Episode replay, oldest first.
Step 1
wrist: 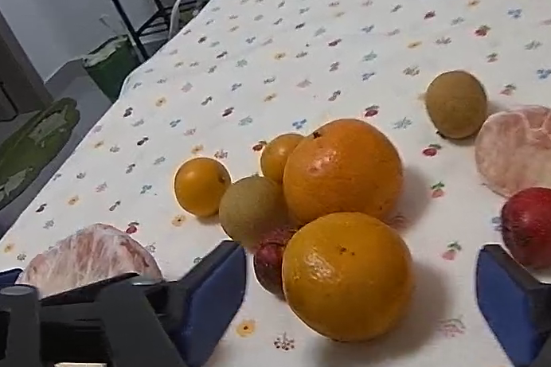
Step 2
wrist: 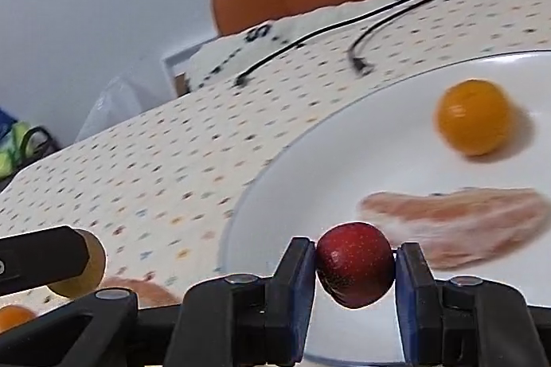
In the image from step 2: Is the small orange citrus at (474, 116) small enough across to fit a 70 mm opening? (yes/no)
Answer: yes
